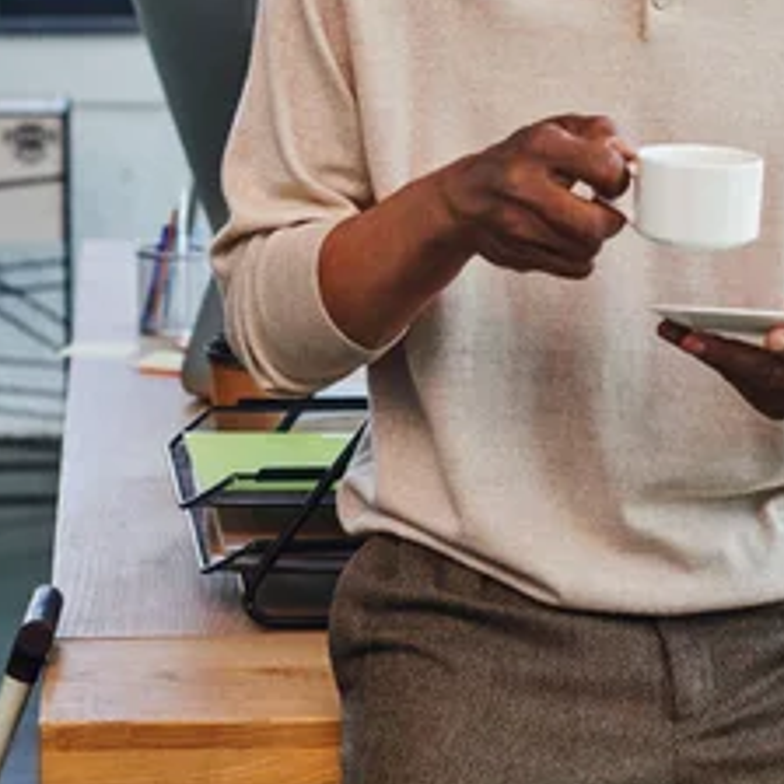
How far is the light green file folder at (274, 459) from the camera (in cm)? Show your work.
Endpoints: (172, 460), (345, 449)
Physical size ≈ 12.1 cm
Apparent size = sqrt((345 - 172)^2 + (460 - 449)^2) = 173 px
Focal length ≈ 2680 px
Depth = focal length * physical size / apparent size = 2680 * 12.1 / 173 = 187.4 cm
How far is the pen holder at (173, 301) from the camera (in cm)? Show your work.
Endpoints: (178, 246), (178, 345)
Physical size ≈ 9.6 cm
Apparent size = 345 - 246 = 99 px
Depth = focal length * physical size / apparent size = 2680 * 9.6 / 99 = 259.9 cm
